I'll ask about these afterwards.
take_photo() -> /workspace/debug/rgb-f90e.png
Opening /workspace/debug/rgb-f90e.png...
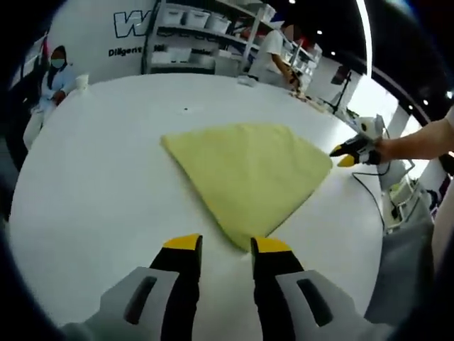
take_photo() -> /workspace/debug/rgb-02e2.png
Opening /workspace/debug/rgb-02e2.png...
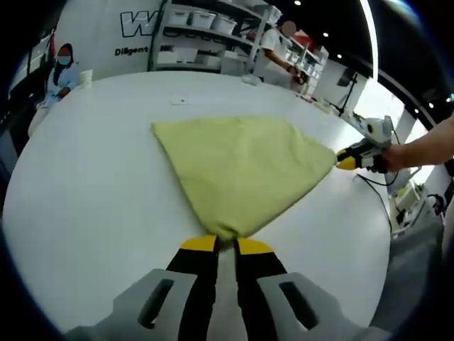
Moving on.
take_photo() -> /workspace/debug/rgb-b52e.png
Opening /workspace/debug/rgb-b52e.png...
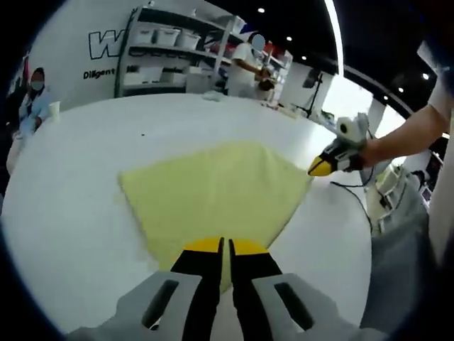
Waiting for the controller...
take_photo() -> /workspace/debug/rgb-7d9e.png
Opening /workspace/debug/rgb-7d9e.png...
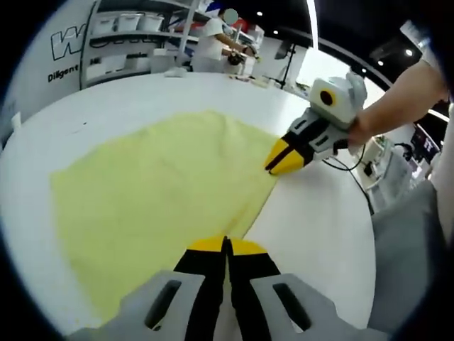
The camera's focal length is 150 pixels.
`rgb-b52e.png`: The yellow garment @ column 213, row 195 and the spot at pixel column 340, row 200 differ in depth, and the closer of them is the yellow garment @ column 213, row 195.
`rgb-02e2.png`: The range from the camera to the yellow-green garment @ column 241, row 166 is 8 inches.
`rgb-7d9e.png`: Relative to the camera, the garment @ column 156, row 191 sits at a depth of 5 inches.
